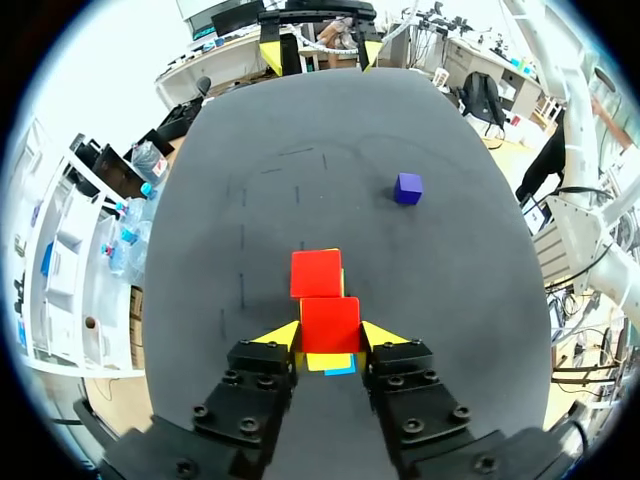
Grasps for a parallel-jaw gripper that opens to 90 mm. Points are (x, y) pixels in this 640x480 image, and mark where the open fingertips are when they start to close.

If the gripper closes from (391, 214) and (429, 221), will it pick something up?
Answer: No

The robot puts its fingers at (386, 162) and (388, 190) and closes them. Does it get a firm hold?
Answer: No

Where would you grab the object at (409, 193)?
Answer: [[387, 190], [423, 194]]

